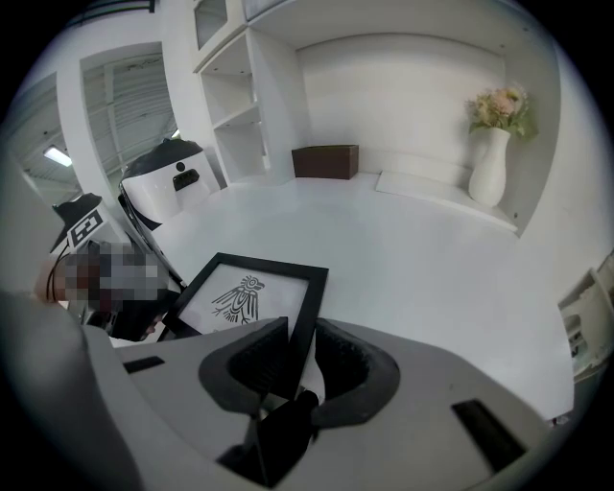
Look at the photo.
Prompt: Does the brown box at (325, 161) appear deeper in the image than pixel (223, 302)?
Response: Yes

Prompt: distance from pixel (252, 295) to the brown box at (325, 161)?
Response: Approx. 435 millimetres

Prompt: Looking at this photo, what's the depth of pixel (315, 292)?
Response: Approx. 131 millimetres

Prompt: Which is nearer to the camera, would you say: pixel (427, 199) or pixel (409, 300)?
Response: Pixel (409, 300)

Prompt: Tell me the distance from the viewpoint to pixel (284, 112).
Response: Approx. 358 millimetres

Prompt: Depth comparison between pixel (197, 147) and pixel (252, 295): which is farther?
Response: Pixel (197, 147)

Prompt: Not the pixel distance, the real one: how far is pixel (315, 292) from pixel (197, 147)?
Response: Approx. 1062 millimetres

